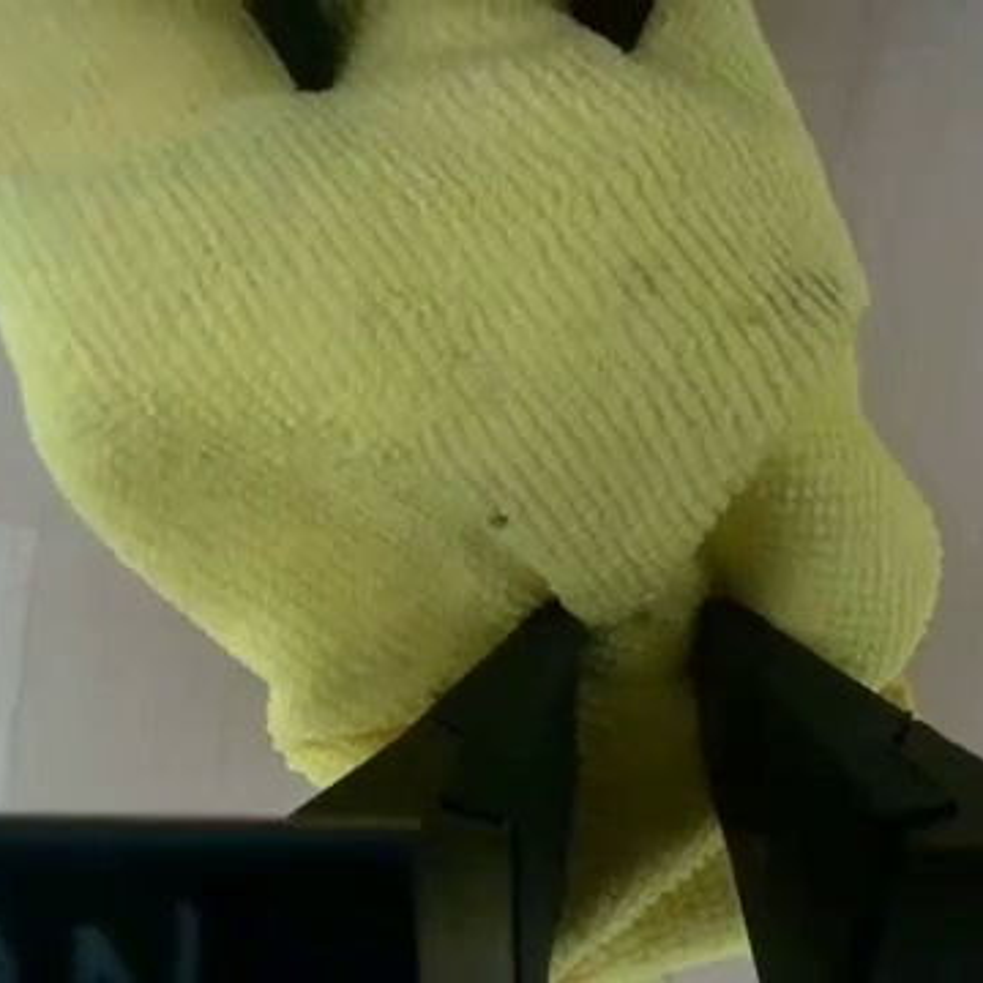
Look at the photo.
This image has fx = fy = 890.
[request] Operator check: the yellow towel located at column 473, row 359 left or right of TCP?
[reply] left
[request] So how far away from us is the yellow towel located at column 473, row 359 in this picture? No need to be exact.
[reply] 87 millimeters
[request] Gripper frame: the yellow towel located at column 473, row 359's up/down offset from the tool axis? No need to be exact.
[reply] up by 39 millimeters
